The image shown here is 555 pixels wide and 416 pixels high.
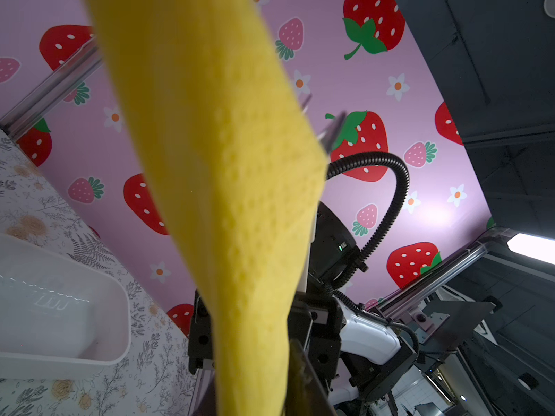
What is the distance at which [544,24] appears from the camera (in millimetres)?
1712

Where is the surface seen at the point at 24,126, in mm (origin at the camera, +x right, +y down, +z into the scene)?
(-622, -189, 548)

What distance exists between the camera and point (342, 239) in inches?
8.54

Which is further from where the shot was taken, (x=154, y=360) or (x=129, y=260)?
(x=129, y=260)

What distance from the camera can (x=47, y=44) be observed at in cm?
46.7

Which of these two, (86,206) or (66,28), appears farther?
(86,206)

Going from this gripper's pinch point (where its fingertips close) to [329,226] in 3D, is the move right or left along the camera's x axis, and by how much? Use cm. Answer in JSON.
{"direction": "right", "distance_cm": 5.4}

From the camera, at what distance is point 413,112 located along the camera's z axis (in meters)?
0.647

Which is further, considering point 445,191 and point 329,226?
point 445,191

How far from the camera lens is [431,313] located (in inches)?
30.21

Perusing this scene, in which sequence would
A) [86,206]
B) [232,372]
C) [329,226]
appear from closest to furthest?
[232,372]
[329,226]
[86,206]

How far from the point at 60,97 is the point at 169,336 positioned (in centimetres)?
61.3

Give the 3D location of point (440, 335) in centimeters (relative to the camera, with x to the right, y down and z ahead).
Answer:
(43.0, 31.7, 62.6)

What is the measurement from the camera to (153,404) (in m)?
0.421

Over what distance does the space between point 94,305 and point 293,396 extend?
51.8 cm

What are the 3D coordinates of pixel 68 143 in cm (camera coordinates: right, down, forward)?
(-53.8, -15.4, 57.7)

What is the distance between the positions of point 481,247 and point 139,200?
39.24 inches

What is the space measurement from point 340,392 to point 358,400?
0.148ft

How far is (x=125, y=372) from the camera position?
0.410 metres

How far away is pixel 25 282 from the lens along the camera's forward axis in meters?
0.347

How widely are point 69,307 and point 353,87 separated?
76.1 cm

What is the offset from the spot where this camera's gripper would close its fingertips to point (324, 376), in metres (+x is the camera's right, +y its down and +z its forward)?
(0.039, 0.058, 0.072)

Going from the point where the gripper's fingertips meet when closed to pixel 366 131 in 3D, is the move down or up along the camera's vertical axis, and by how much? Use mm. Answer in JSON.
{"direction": "up", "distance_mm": 242}

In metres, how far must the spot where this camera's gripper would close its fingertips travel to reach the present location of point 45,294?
0.480

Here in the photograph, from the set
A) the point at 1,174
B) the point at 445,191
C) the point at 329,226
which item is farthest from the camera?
the point at 445,191

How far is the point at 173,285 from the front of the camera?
2.165 feet

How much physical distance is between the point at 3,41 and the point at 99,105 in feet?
0.580
